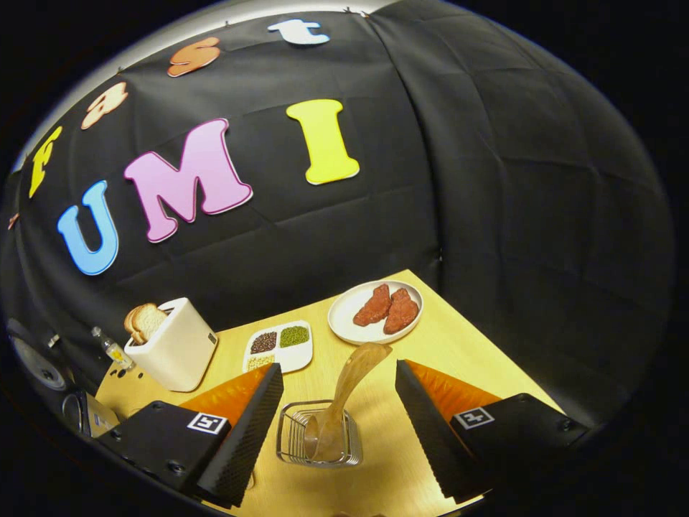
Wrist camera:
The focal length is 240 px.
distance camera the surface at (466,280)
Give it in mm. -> 787 mm, roughly.
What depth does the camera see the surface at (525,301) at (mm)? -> Maybe 598 mm.
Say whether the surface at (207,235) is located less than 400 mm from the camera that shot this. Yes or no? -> No
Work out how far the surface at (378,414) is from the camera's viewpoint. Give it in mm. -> It's about 252 mm away.
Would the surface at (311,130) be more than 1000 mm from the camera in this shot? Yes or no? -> No
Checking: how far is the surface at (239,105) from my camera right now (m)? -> About 0.479 m from the camera.
